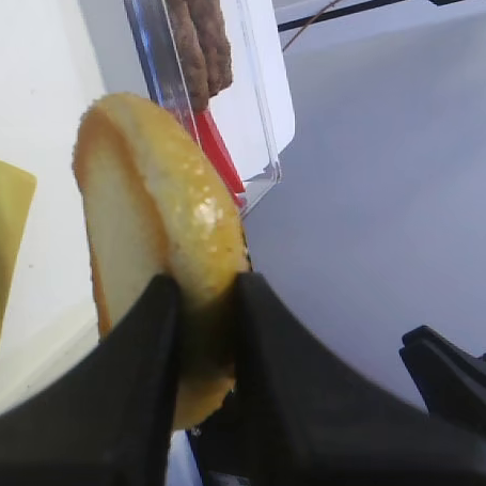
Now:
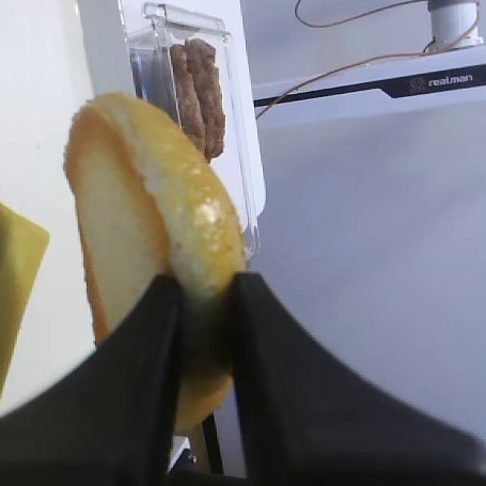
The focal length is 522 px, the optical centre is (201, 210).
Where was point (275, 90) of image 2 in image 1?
[308, 8]
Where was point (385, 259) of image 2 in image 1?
[436, 180]
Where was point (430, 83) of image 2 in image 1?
out of view
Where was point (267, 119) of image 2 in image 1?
[300, 41]
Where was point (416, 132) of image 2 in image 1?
[468, 42]
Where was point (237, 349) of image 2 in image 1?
on the gripper
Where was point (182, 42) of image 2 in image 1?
out of view
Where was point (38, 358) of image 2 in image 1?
[54, 294]
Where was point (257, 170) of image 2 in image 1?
[284, 97]
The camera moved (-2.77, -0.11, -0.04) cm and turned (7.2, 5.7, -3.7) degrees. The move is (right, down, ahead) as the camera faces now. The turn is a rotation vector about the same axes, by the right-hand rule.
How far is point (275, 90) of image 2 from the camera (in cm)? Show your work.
Same point in image 1: (308, 8)
Lens distortion: small
Without the rotation = (308, 8) rotated by (-7.2, -5.7, 3.7) degrees = (262, 88)
Disparity in x = 262 - 275 = -13 px
Pixels from centre = 262 - 201 = 61 px
Depth = (focal length * move right - pixels from centre * move ahead) / disparity = (522 * (-2.77) - 61 * (-0.04)) / (-13) = (-1445.94 - (-2.44)) / (-13) = -1443.5 / (-13) = 111.0 cm
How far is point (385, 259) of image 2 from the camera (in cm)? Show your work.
Same point in image 1: (436, 180)
Lens distortion: small
Without the rotation = (436, 180) rotated by (-7.2, -5.7, 3.7) degrees = (376, 259)
Disparity in x = 376 - 385 = -9 px, too small to triangulate
Depth by eye ≈ 150.5 cm
